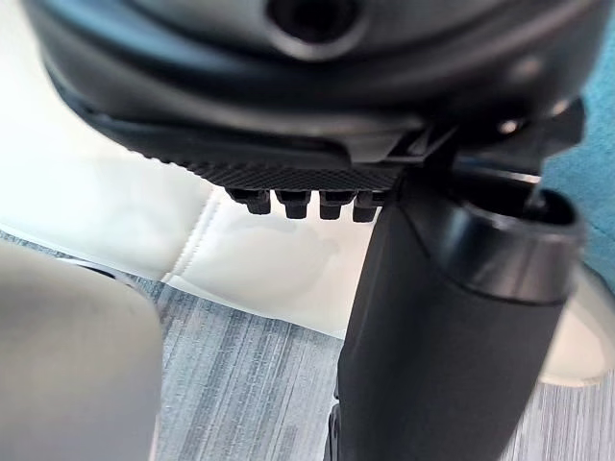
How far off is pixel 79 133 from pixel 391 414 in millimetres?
212

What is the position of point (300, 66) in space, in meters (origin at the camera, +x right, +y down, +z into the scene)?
(-0.003, -0.026, 0.042)

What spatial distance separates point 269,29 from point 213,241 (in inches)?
7.70

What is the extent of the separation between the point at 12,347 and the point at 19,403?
0.03 meters

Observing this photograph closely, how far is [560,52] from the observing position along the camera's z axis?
0.04 m

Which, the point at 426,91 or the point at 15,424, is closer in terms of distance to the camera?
the point at 426,91

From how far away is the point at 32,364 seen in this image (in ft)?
0.42

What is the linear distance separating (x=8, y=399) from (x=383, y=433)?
0.508 feet

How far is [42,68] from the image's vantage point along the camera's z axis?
0.14 metres

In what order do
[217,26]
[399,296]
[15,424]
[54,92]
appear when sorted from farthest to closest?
[54,92]
[15,424]
[399,296]
[217,26]

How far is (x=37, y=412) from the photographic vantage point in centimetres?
12.4

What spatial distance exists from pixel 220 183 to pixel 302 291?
20.4 centimetres

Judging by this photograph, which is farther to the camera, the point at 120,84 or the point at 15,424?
the point at 15,424

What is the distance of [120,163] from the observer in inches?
7.03

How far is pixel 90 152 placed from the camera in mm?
172

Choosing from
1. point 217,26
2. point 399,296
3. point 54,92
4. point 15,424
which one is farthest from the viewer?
point 54,92

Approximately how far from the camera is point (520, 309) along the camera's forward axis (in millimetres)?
49

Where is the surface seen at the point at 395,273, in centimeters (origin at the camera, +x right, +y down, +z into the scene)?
(1.6, 0.6, 6.1)

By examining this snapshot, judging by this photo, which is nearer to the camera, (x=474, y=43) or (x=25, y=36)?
(x=474, y=43)

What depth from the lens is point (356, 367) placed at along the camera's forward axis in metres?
0.07

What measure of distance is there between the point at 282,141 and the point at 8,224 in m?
0.26

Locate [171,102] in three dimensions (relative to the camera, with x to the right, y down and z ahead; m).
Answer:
(-0.024, -0.023, 0.047)

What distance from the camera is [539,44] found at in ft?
0.13
